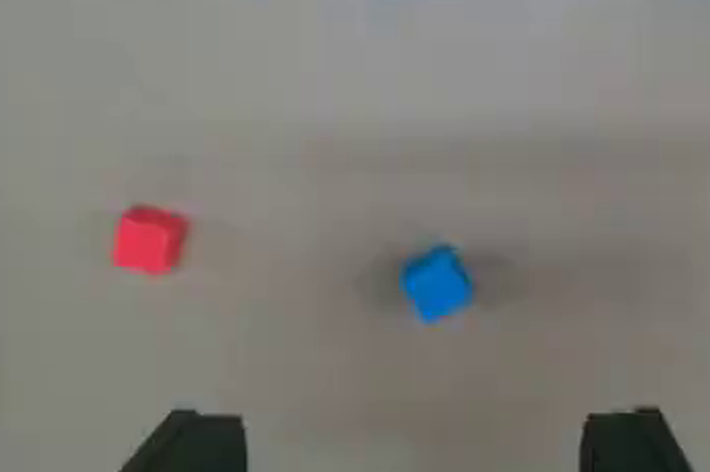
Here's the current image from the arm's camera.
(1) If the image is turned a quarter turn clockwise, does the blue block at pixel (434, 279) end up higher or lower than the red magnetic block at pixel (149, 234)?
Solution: lower
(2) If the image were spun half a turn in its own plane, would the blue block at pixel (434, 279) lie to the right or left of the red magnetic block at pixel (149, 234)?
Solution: left
